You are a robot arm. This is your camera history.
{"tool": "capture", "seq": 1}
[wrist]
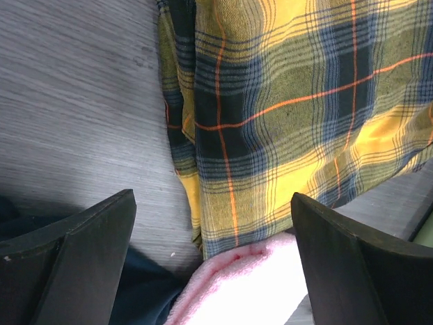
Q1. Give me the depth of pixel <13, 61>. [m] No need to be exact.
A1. 0.15 meters

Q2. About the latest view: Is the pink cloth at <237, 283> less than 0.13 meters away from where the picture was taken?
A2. no

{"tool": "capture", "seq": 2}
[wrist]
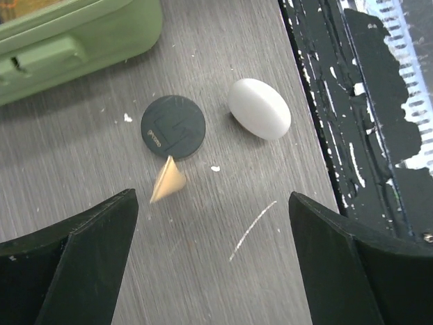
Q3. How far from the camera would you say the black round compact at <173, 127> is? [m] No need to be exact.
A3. 0.26 meters

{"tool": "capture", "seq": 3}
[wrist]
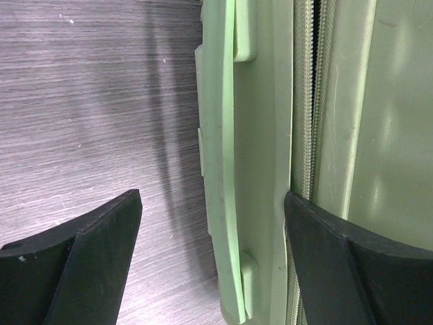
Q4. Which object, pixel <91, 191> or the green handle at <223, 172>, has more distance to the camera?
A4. pixel <91, 191>

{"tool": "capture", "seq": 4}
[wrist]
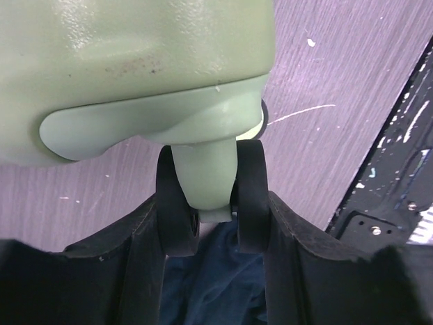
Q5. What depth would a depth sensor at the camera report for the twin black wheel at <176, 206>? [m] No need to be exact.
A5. 0.11 meters

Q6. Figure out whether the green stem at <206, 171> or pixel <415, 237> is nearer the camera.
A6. the green stem at <206, 171>

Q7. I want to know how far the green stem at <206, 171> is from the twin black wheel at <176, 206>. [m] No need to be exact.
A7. 0.02 meters

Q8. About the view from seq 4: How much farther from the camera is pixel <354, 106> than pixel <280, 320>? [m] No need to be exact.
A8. 0.22 meters

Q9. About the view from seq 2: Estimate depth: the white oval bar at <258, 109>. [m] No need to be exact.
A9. 0.21 meters

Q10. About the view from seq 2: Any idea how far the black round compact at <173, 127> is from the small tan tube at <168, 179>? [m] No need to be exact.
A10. 0.10 meters

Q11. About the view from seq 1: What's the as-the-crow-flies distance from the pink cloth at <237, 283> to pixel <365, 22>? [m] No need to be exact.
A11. 0.22 meters

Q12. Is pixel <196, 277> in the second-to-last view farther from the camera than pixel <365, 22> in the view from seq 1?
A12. yes

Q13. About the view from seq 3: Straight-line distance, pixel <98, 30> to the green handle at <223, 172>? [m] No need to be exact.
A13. 0.13 meters

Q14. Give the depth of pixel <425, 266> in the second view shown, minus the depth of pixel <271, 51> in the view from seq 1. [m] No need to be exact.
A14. -0.09 meters

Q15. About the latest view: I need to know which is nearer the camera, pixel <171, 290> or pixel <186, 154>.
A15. pixel <186, 154>

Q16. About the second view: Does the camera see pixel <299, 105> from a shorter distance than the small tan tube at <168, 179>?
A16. no

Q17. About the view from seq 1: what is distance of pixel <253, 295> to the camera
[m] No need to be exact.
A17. 0.27 meters

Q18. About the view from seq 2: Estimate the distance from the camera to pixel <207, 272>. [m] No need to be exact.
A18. 0.28 meters

